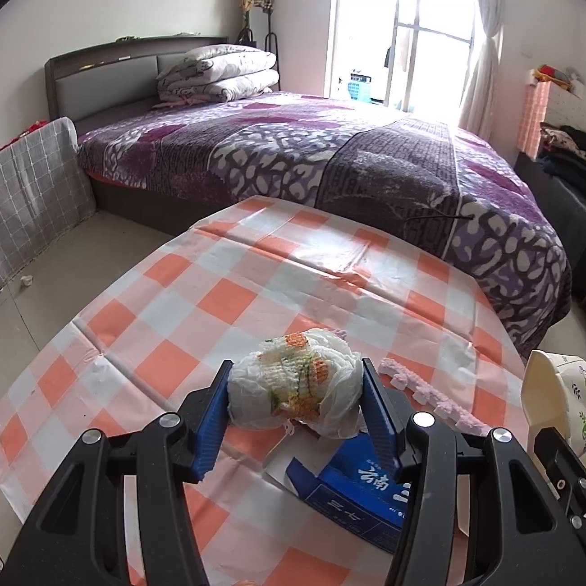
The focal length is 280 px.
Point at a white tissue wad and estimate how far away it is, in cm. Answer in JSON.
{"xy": [306, 377], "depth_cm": 9.7}
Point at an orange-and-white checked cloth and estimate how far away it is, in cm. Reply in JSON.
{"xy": [263, 269], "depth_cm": 36.4}
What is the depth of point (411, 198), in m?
0.439
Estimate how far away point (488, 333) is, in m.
0.325
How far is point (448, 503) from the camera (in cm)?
4.2
